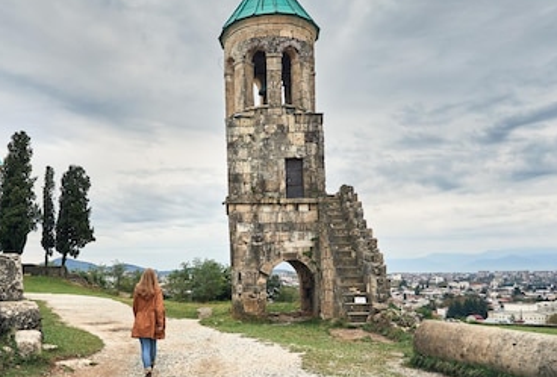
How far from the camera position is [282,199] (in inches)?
654

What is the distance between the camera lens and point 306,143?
56.5 ft

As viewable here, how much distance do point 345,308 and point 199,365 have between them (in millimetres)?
6488

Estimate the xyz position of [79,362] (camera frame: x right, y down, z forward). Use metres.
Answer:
(-3.36, 2.93, 8.54)

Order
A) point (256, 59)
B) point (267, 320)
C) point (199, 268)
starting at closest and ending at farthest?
point (267, 320), point (256, 59), point (199, 268)

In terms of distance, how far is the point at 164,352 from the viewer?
32.8 ft

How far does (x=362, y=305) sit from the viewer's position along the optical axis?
47.5ft

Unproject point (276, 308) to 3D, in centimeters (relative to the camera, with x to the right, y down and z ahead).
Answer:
(-15, 478, 2112)

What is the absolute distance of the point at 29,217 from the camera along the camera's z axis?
32.2 metres

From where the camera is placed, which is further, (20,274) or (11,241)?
(11,241)

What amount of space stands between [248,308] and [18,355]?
28.8ft

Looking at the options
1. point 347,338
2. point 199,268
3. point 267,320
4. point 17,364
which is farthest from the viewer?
point 199,268

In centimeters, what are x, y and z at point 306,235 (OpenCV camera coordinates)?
(85, 148, 1675)

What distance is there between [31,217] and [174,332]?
24.2m

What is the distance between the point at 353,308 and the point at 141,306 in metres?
7.71

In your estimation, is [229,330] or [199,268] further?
[199,268]

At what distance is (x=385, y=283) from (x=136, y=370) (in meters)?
7.96

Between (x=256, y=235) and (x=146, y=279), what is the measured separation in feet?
26.8

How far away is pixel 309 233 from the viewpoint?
1679 cm

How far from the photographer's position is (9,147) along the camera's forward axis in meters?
32.8

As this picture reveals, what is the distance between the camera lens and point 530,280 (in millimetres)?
59197

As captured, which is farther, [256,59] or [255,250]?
[256,59]

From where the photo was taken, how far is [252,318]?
51.5 ft
